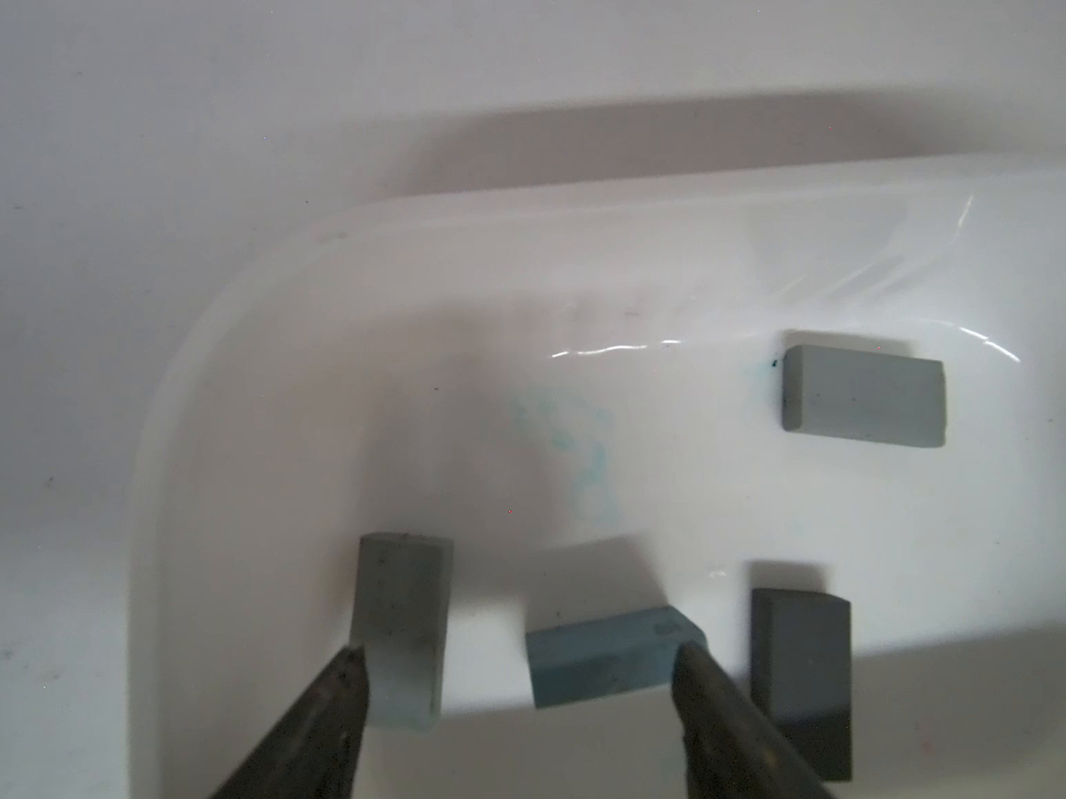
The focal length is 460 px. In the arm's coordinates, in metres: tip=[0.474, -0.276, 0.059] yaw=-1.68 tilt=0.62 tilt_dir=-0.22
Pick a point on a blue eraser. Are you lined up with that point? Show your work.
Blue eraser: pixel (607, 661)
Where the gripper would land if lowered vertically: (505, 612)
Error right in the picture ≈ 0.025 m
Error up in the picture ≈ -0.007 m
Picture right, in the arm's axes = (cos(yaw), sin(yaw)) = (cos(-1.68), sin(-1.68)) = (-0.109, -0.994)
Picture up, in the arm's axes = (-sin(yaw), cos(yaw)) = (0.994, -0.109)
Move = error right × picture right + error up × picture up = 0.025 × (-0.109, -0.994) + (-0.007) × (0.994, -0.109) = (-0.010, -0.024) m
New position = tip + move = (0.474, -0.276) + (-0.010, -0.024) = (0.464, -0.300) m
Distance to move = √((-0.010)² + (-0.024)²) = 0.026 m
Lined up (within 0.02 m)? 0.026 ≥ 0.02, so no
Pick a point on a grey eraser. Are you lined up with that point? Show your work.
Grey eraser: pixel (403, 627)
Where the gripper would land if lowered vertically: (505, 612)
Error right in the picture ≈ -0.027 m
Error up in the picture ≈ 0.000 m
Picture right, in the arm's axes = (cos(yaw), sin(yaw)) = (cos(-1.68), sin(-1.68)) = (-0.109, -0.994)
Picture up, in the arm's axes = (-sin(yaw), cos(yaw)) = (0.994, -0.109)
Move = error right × picture right + error up × picture up = -0.027 × (-0.109, -0.994) + 0.000 × (0.994, -0.109) = (0.003, 0.027) m
New position = tip + move = (0.474, -0.276) + (0.003, 0.027) = (0.477, -0.249) m
Distance to move = √(0.003² + 0.027²) = 0.027 m
Lined up (within 0.02 m)? 0.027 ≥ 0.02, so no
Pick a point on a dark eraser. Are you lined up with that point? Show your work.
Dark eraser: pixel (799, 679)
Where the gripper would land if lowered vertically: (505, 612)
Error right in the picture ≈ 0.079 m
Error up in the picture ≈ -0.015 m
Picture right, in the arm's axes = (cos(yaw), sin(yaw)) = (cos(-1.68), sin(-1.68)) = (-0.109, -0.994)
Picture up, in the arm's axes = (-sin(yaw), cos(yaw)) = (0.994, -0.109)
Move = error right × picture right + error up × picture up = 0.079 × (-0.109, -0.994) + (-0.015) × (0.994, -0.109) = (-0.024, -0.077) m
New position = tip + move = (0.474, -0.276) + (-0.024, -0.077) = (0.450, -0.353) m
Distance to move = √((-0.024)² + (-0.077)²) = 0.081 m
Lined up (within 0.02 m)? 0.081 ≥ 0.02, so no
